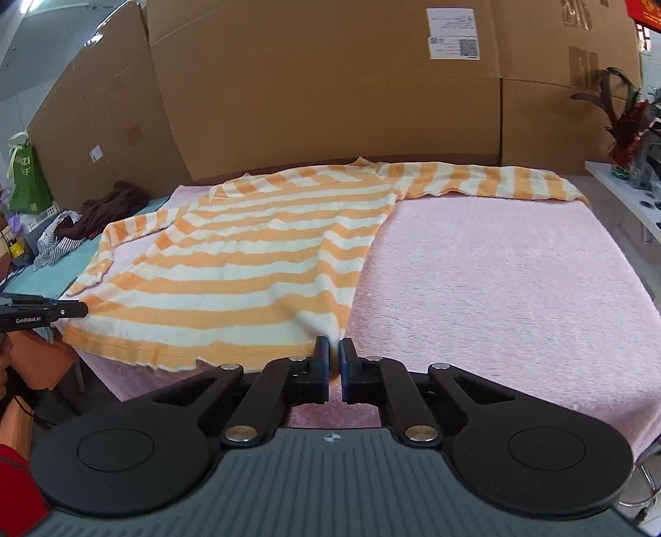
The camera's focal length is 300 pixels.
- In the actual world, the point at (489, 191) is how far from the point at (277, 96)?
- 35.8 cm
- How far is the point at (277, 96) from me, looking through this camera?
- 44.4 cm
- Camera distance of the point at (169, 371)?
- 16.7 cm
